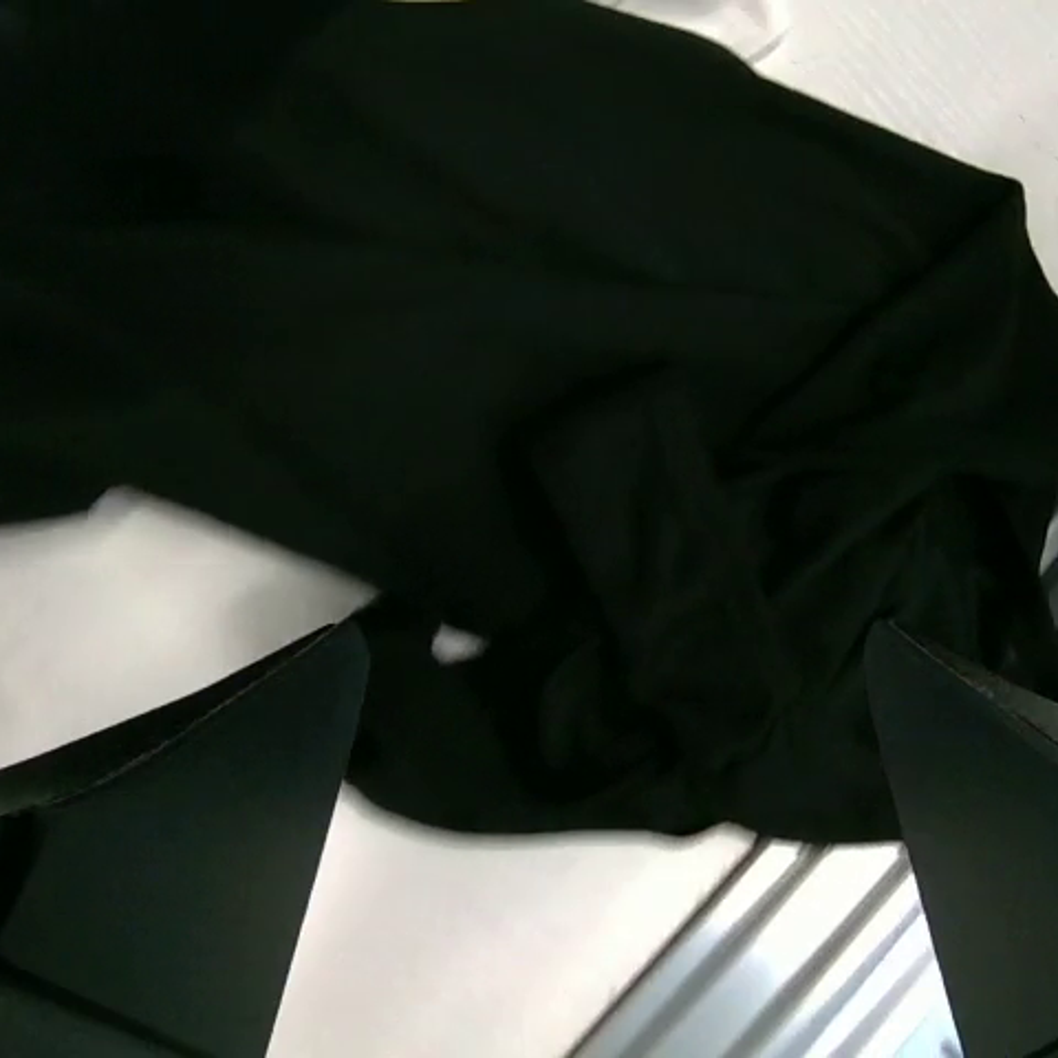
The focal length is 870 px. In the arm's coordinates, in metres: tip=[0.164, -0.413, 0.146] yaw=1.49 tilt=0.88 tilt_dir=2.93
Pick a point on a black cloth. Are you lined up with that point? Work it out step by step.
Black cloth: pixel (642, 441)
Spot straight below the gripper: (560, 592)
Error right in the image ≈ 0.021 m
Error up in the image ≈ 0.045 m
Image right, in the arm's axes = (cos(yaw), sin(yaw)) = (cos(1.49), sin(1.49)) = (0.081, 0.997)
Image up, in the arm's axes = (-sin(yaw), cos(yaw)) = (-0.997, 0.081)
Move = error right · image right + error up · image up = 0.021 · (0.081, 0.997) + 0.045 · (-0.997, 0.081) = (-0.043, 0.025) m
New position = tip + move = (0.164, -0.413) + (-0.043, 0.025) = (0.121, -0.388) m
Length of the move = √((-0.043)² + 0.025²) = 0.050 m
Lined up (within 0.02 m)? 0.050 ≥ 0.02, so no
